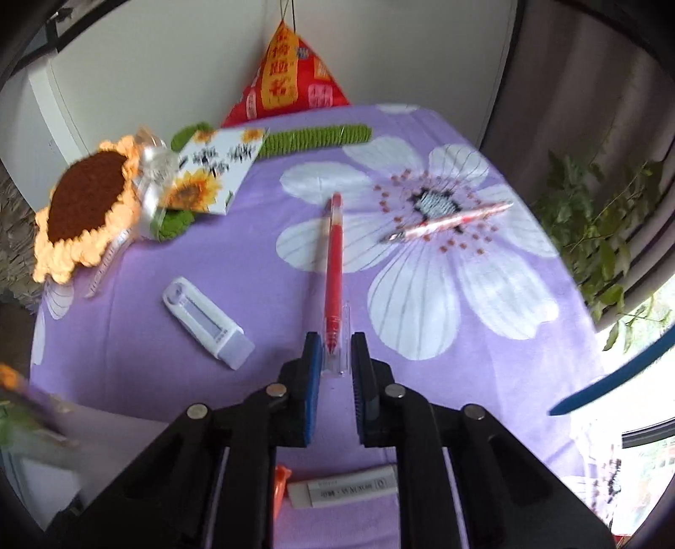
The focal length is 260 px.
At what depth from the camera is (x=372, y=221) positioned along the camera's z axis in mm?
196

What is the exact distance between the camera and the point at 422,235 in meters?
0.189

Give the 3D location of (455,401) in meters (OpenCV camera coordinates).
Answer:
(0.068, 0.074, 0.128)

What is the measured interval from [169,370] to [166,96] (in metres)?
0.520

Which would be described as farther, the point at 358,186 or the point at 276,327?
the point at 358,186

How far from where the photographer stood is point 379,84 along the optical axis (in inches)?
17.89

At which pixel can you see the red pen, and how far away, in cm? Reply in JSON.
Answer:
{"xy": [334, 270], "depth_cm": 15.5}

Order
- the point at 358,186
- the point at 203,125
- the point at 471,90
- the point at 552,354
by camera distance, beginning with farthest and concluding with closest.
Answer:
the point at 471,90 → the point at 203,125 → the point at 358,186 → the point at 552,354

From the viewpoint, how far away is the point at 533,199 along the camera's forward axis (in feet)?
1.831

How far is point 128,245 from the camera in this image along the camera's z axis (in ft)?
0.587

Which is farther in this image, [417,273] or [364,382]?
[417,273]

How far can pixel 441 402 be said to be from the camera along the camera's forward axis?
0.421 ft

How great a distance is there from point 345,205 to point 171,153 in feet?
0.534

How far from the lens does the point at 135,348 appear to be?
0.141m

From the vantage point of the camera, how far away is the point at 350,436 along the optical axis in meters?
0.121

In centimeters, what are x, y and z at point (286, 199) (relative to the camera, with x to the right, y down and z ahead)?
(-4.5, -6.4, 20.9)

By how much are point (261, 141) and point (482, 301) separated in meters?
0.232

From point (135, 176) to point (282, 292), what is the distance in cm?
19.3
